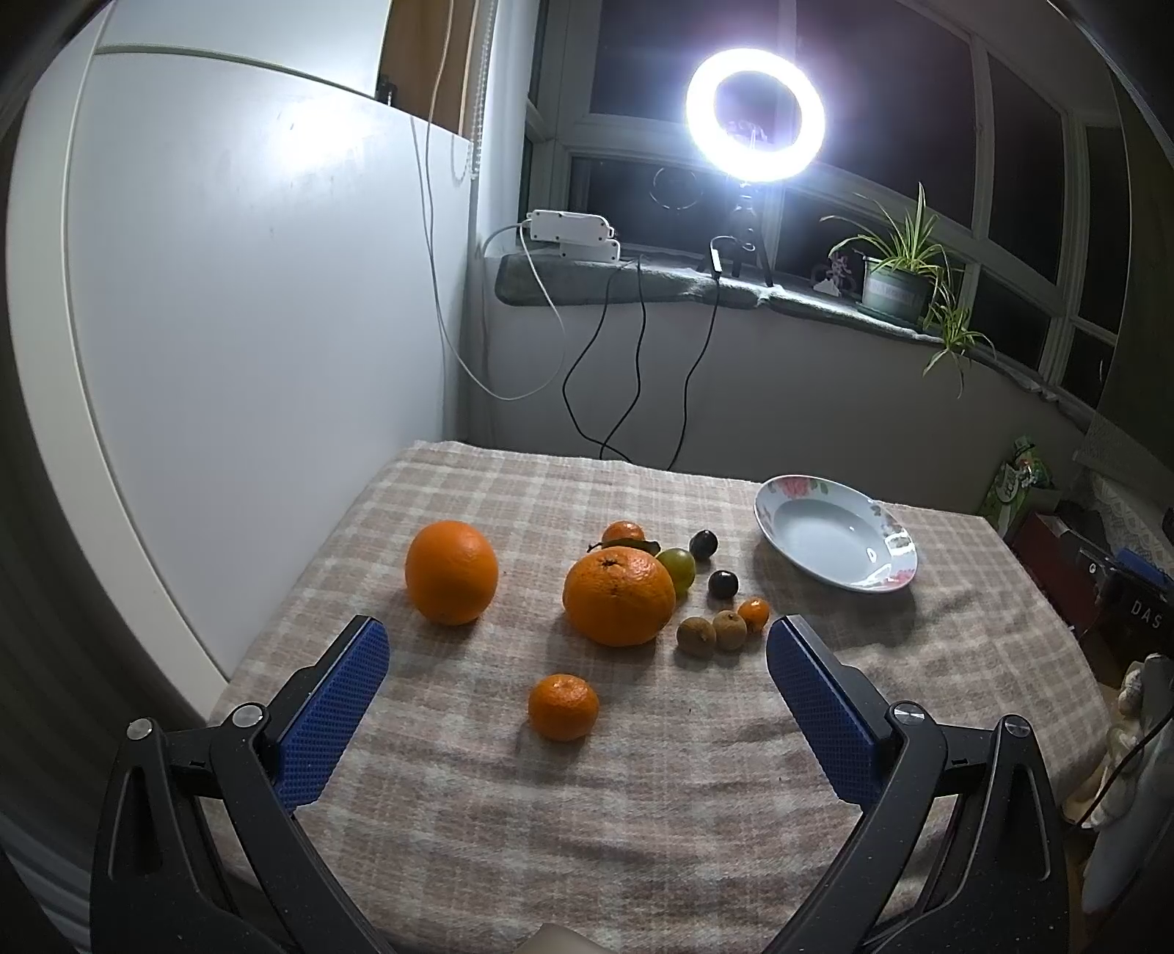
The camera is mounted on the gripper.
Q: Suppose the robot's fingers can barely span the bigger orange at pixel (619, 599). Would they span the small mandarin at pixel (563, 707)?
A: yes
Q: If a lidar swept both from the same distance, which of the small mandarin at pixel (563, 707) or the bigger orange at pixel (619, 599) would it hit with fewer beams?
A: the small mandarin
